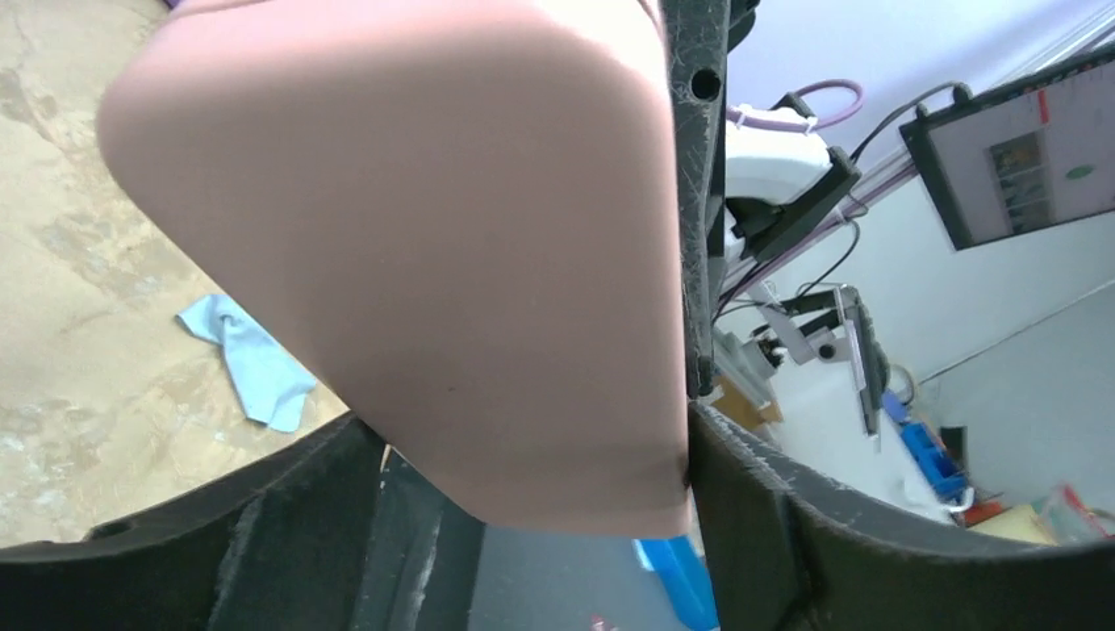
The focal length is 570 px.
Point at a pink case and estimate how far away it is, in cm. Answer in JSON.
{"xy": [396, 157], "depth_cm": 6.4}
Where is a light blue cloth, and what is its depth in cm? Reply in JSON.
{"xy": [272, 381], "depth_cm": 44.4}
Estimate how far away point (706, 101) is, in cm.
15.1
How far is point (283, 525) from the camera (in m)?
0.088
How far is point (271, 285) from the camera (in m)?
0.083
